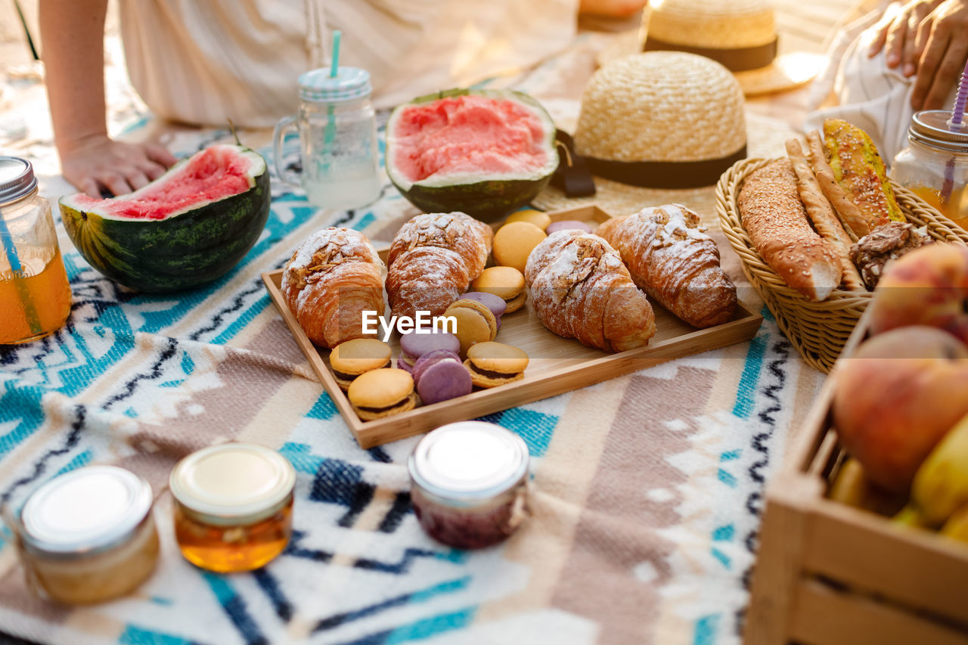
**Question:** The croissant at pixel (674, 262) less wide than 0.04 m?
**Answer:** no

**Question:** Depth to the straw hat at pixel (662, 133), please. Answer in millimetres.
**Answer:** 1181 mm

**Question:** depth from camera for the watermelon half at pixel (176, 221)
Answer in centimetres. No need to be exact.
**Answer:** 95 cm

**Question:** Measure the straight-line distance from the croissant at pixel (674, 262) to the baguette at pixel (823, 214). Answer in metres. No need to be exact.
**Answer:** 0.14 m

